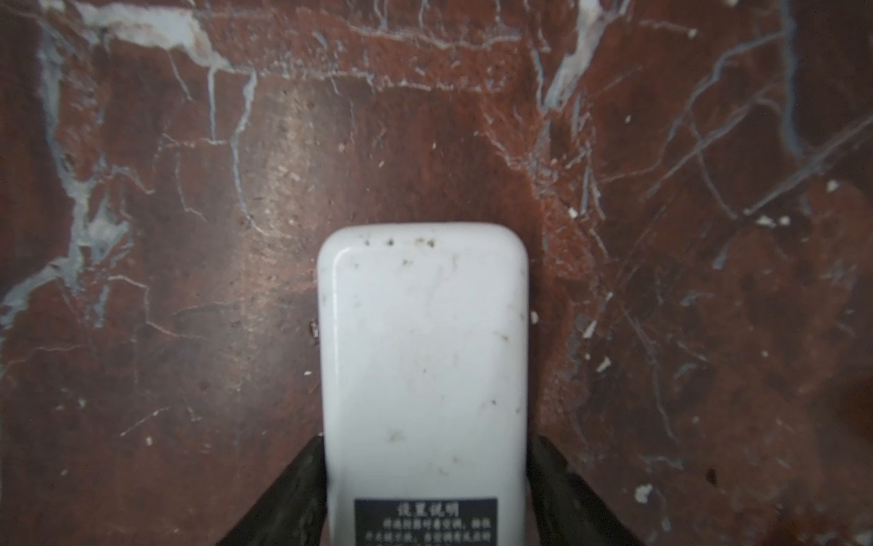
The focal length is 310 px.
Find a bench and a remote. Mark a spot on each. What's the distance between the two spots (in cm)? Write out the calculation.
Bench: at (188, 283), depth: about 9.3 cm
Remote: at (423, 340), depth: about 7.6 cm
Offset in the image plane: about 7.2 cm
Depth offset = 9.3 - 7.6 = 1.7 cm
Straight-line distance = sqrt(offset in the image plane^2 + depth offset^2) = sqrt(7.2^2 + 1.7^2) = 7.4 cm
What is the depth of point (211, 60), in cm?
8.7
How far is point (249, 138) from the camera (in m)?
0.09
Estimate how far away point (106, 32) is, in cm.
8.7
